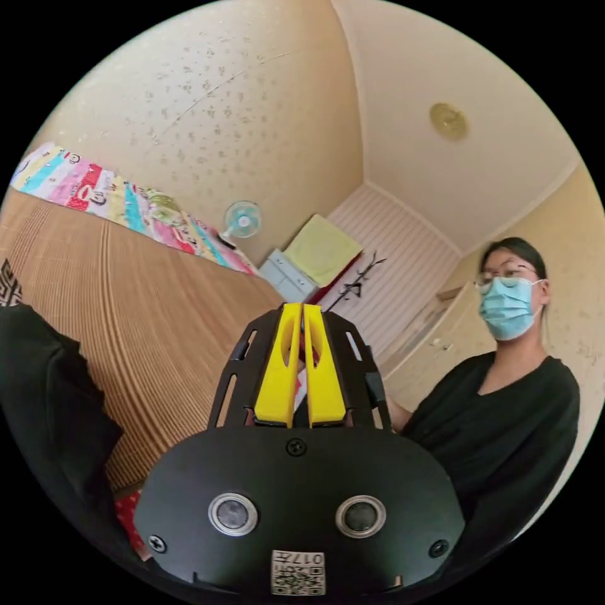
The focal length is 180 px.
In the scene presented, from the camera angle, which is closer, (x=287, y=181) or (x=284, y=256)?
(x=287, y=181)

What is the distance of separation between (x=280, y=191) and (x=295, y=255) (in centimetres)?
117.4

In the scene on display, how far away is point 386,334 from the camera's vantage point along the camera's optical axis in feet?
10.099

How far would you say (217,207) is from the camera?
5.676 feet

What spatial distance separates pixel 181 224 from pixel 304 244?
2225 mm

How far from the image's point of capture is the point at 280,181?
2079 mm

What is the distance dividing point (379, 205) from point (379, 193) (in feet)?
1.215

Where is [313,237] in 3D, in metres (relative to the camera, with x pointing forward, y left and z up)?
(3.079, -0.134, 1.308)

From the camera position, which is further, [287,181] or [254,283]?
[287,181]

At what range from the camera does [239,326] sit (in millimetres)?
846

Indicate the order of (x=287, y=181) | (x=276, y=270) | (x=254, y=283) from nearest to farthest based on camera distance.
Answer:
(x=254, y=283)
(x=287, y=181)
(x=276, y=270)

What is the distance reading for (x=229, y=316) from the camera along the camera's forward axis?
2.766ft

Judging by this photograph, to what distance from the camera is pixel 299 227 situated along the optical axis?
10.215ft

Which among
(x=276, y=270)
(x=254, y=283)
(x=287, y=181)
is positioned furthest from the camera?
(x=276, y=270)

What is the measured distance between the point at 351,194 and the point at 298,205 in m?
1.573

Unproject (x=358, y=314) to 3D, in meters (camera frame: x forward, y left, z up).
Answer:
(3.194, -0.957, -0.084)

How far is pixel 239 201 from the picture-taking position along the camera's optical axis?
5.360ft

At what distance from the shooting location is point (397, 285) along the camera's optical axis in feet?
10.084

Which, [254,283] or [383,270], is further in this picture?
[383,270]

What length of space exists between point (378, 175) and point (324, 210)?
1.486m

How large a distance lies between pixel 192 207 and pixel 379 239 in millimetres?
3180

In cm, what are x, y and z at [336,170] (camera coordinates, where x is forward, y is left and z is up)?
(257.1, -54.5, 246.4)

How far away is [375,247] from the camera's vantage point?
10.506 feet
